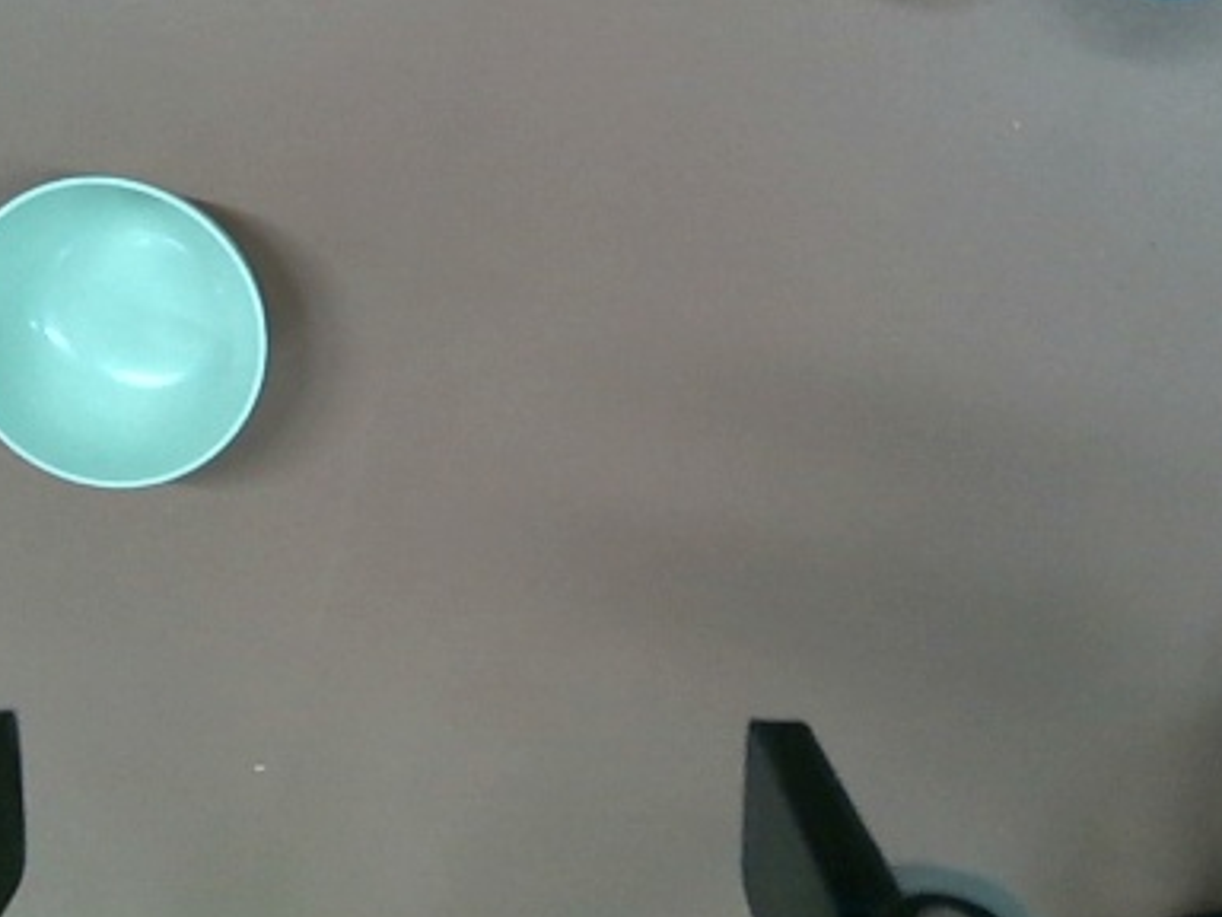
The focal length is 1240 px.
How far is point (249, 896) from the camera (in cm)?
64.0
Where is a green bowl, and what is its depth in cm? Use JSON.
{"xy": [103, 323], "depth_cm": 56.6}
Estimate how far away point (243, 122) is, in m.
0.548
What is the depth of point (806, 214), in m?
0.548
